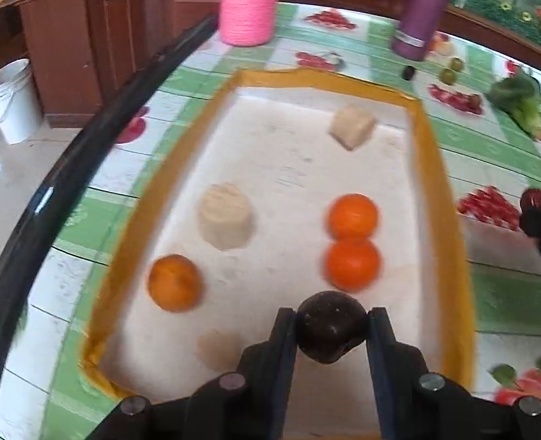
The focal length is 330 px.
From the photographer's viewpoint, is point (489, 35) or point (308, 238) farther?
point (489, 35)

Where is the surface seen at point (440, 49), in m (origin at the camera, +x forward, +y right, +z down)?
(0.493, 0.297, -0.320)

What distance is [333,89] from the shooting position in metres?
0.300

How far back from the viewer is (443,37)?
1.604ft

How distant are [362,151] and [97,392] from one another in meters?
0.279

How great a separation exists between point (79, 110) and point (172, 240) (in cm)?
153.5

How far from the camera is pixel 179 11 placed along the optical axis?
3.689ft

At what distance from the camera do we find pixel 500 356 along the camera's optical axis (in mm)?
174

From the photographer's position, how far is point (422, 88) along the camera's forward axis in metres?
0.394

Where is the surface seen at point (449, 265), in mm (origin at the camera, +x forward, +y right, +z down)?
(176, 106, 27)

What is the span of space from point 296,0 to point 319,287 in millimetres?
1199

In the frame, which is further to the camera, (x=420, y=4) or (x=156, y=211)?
(x=420, y=4)

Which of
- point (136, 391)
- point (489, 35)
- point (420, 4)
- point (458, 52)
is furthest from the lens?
point (489, 35)

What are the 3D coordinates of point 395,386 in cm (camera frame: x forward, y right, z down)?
(7.1, 3.0, 4.2)

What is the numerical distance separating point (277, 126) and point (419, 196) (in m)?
0.142

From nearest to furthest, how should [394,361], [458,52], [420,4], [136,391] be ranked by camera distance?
[394,361] → [136,391] → [420,4] → [458,52]

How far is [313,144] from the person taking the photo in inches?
11.40

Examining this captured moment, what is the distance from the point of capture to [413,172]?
268 mm

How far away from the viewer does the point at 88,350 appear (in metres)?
0.135

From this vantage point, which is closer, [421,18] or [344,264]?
[344,264]

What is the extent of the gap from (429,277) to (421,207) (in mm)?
65

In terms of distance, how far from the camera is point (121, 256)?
0.562 ft

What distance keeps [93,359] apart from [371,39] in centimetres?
57.4
